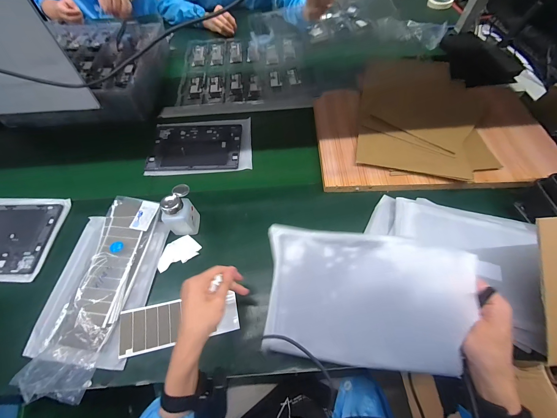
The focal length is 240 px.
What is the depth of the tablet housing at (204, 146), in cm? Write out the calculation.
Endpoints: (146, 158), (251, 150)
Physical size ≈ 30.0 cm
Size in the image = √((251 − 146)² + (158 − 150)²) = 105 px
Depth = focal length × physical size ÷ size in the image = 240 × 30.0 ÷ 105 = 68.6 cm
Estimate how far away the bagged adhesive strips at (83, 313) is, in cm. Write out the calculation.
Endpoints: (142, 199), (56, 400)
Physical size ≈ 43.6 cm
Size in the image = √((142 − 56)² + (400 − 199)²) = 219 px
Depth = focal length × physical size ÷ size in the image = 240 × 43.6 ÷ 219 = 47.8 cm
